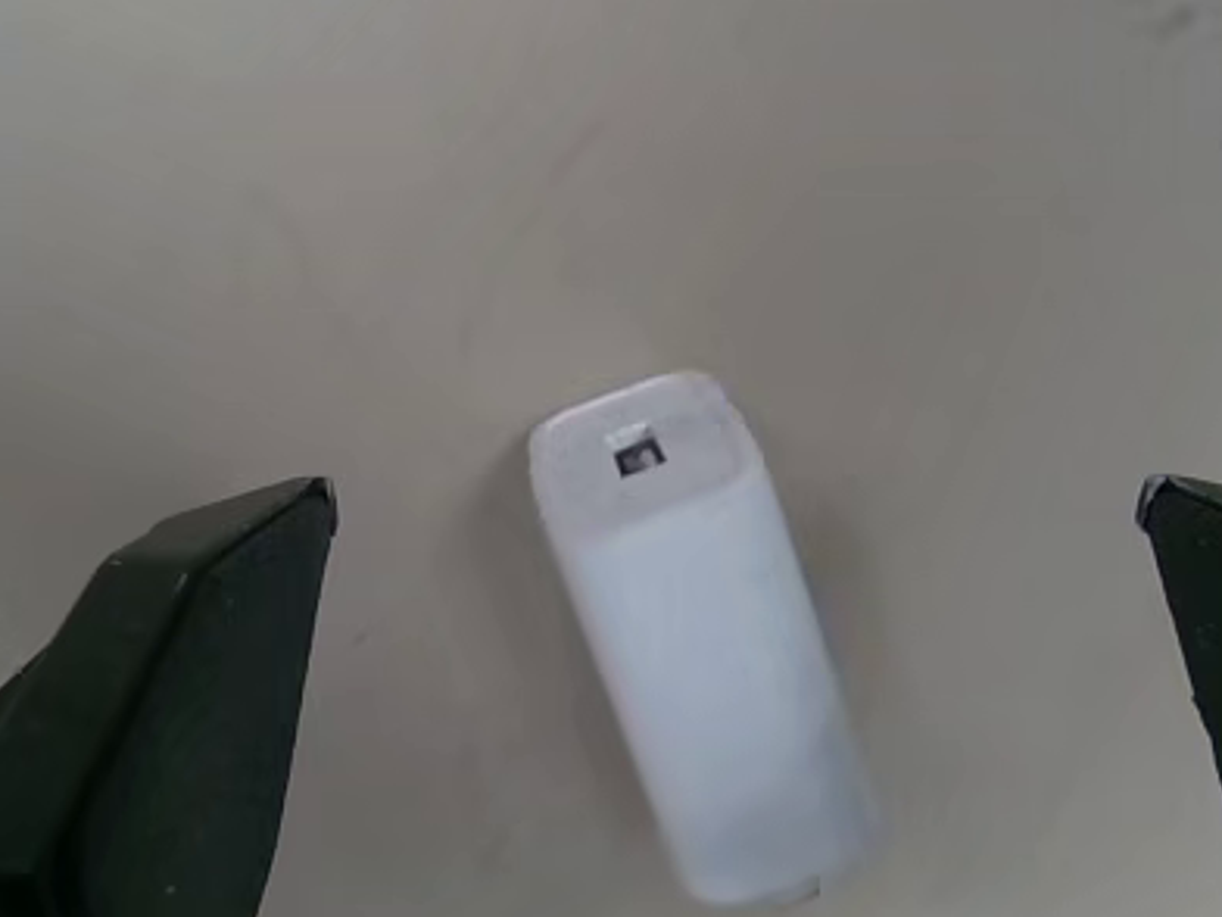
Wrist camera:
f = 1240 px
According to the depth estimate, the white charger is 117 mm from the camera.
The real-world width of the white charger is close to 21 mm.
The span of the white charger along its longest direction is 57 mm.
